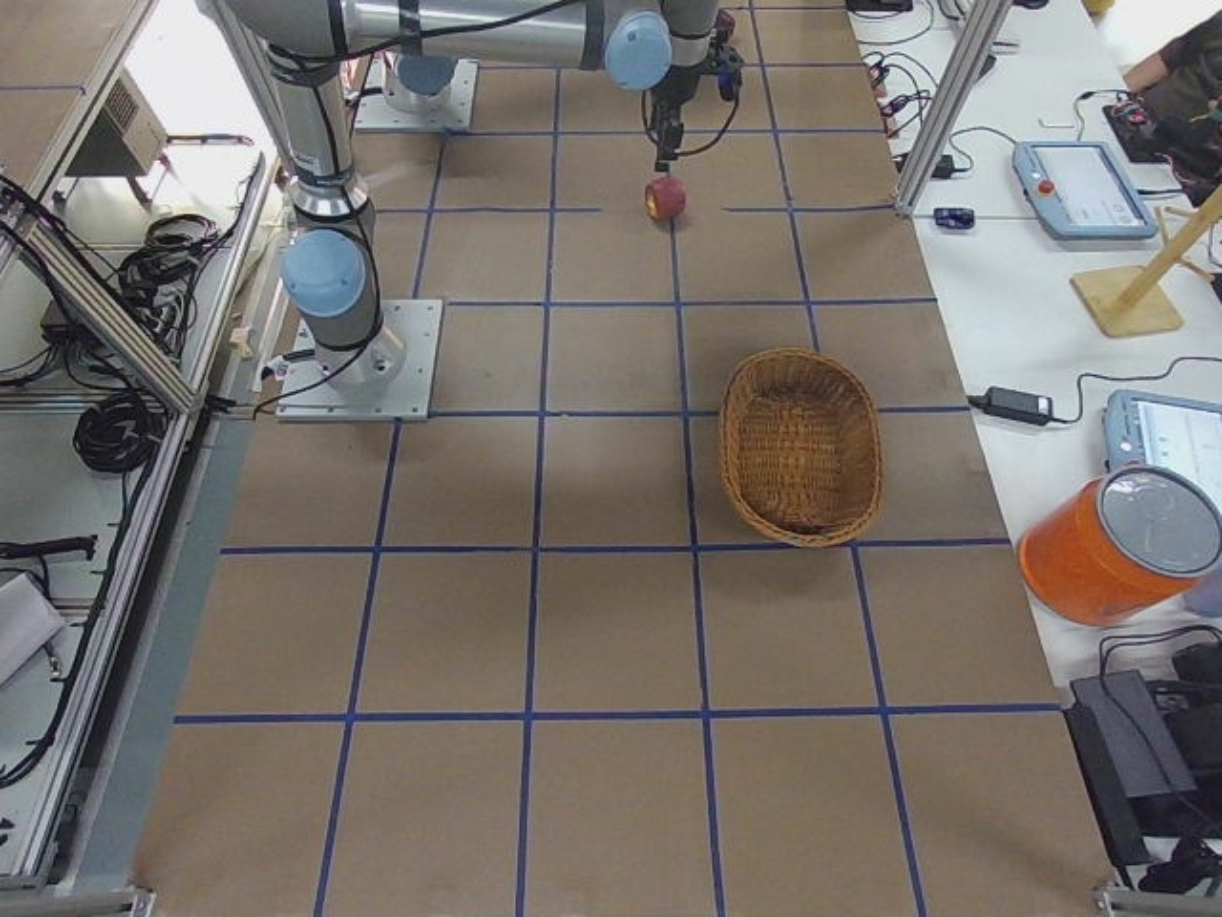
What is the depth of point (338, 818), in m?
0.886
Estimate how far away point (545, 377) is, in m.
1.218
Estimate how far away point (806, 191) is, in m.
1.446
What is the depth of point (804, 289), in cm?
130.8
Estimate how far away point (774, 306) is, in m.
1.298
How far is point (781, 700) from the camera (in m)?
0.952
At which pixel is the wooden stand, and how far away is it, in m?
(1133, 300), 1.366 m
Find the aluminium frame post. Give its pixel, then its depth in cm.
(980, 39), 110.0 cm
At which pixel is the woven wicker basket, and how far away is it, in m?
(802, 447), 1.124 m
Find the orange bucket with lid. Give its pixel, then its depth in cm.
(1133, 543), 91.8 cm
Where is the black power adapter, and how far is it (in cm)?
(995, 400), 126.4 cm
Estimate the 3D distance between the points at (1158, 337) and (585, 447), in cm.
112.6
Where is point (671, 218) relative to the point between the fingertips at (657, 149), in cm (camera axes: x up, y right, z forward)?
-3.0, 4.4, 25.2
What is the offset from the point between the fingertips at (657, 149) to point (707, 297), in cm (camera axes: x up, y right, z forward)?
-20.4, 10.3, 16.0
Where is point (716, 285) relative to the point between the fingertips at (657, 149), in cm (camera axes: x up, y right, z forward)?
-17.9, 12.3, 17.7
